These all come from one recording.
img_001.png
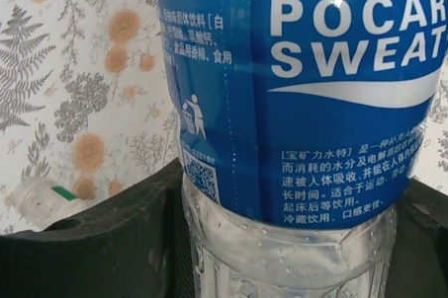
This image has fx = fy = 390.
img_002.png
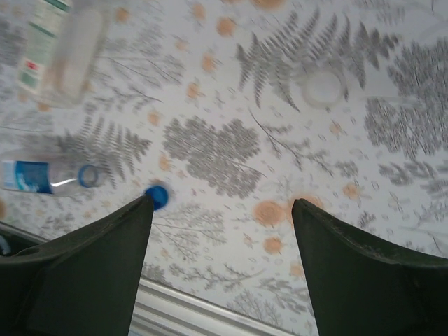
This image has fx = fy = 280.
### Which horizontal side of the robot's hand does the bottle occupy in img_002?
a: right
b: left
b: left

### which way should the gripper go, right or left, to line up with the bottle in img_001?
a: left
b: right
a: left

